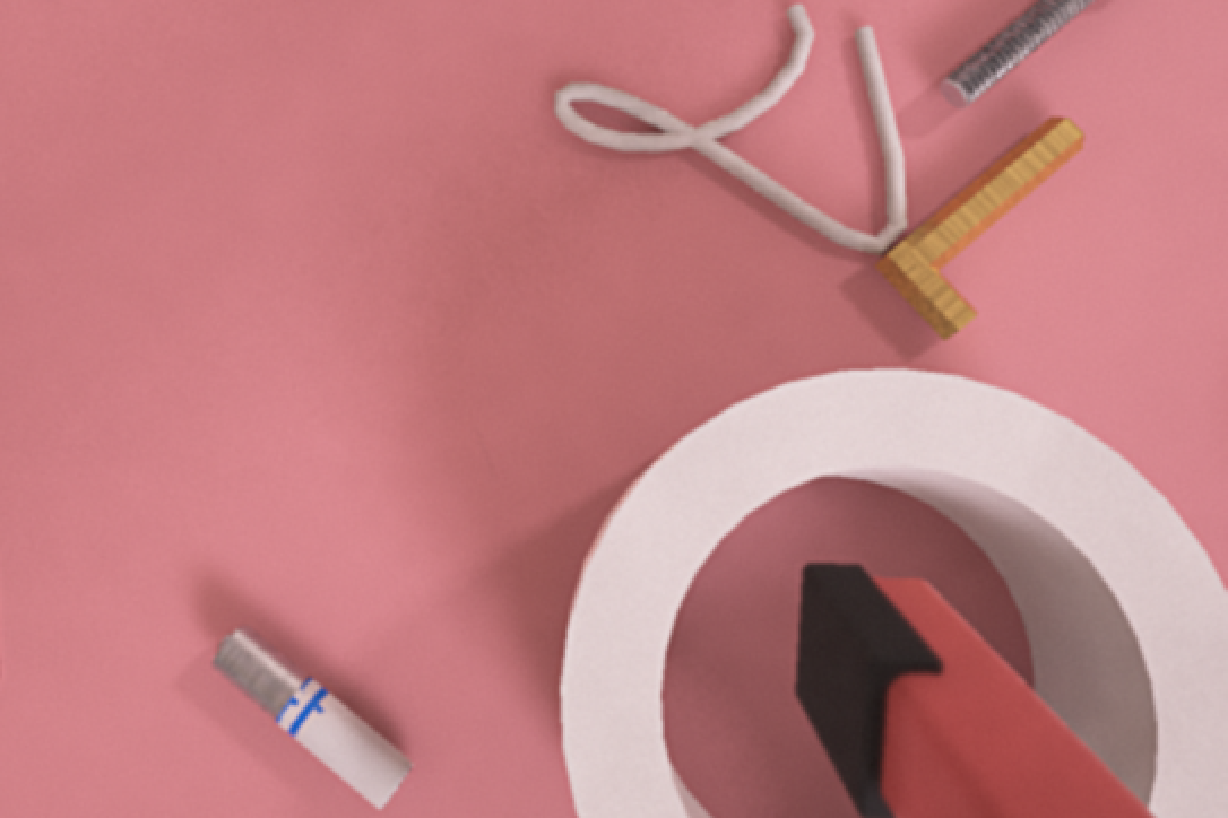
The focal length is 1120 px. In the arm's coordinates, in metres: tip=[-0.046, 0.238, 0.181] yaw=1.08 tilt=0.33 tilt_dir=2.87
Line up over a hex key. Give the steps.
Hex key: pixel (973, 220)
Going straight down, the gripper lands at: (492, 568)
Error right in the image ≈ 0.098 m
Error up in the image ≈ 0.072 m
Image right, in the arm's axes = (cos(yaw), sin(yaw)) = (cos(1.08), sin(1.08)) = (0.471, 0.882)
Image up, in the arm's axes = (-sin(yaw), cos(yaw)) = (-0.882, 0.471)
Move = error right * image right + error up * image up = 0.098 * (0.471, 0.882) + 0.072 * (-0.882, 0.471) = (-0.017, 0.120) m
Target = tip + move = (-0.046, 0.238) + (-0.017, 0.120) = (-0.063, 0.358) m
Length of the move = sqrt((-0.017)^2 + 0.120^2) = 0.121 m
Already lined up (within 0.02 m)? 0.121 >= 0.02, so no
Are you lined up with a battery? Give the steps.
Battery: pixel (310, 715)
Going straight down, the gripper lands at: (492, 568)
Error right in the image ≈ -0.035 m
Error up in the image ≈ -0.029 m
Image right, in the arm's axes = (cos(yaw), sin(yaw)) = (cos(1.08), sin(1.08)) = (0.471, 0.882)
Image up, in the arm's axes = (-sin(yaw), cos(yaw)) = (-0.882, 0.471)
Move = error right * image right + error up * image up = -0.035 * (0.471, 0.882) + (-0.029) * (-0.882, 0.471) = (0.009, -0.045) m
Target = tip + move = (-0.046, 0.238) + (0.009, -0.045) = (-0.037, 0.193) m
Length of the move = sqrt(0.009^2 + (-0.045)^2) = 0.046 m
Lined up (within 0.02 m)? 0.046 >= 0.02, so no
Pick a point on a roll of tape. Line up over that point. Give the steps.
Roll of tape: pixel (989, 473)
Going straight down, the gripper lands at: (492, 568)
Error right in the image ≈ 0.084 m
Error up in the image ≈ 0.019 m
Image right, in the arm's axes = (cos(yaw), sin(yaw)) = (cos(1.08), sin(1.08)) = (0.471, 0.882)
Image up, in the arm's axes = (-sin(yaw), cos(yaw)) = (-0.882, 0.471)
Move = error right * image right + error up * image up = 0.084 * (0.471, 0.882) + 0.019 * (-0.882, 0.471) = (0.023, 0.083) m
Target = tip + move = (-0.046, 0.238) + (0.023, 0.083) = (-0.023, 0.321) m
Length of the move = sqrt(0.023^2 + 0.083^2) = 0.086 m
Already lined up (within 0.02 m)? 0.086 >= 0.02, so no
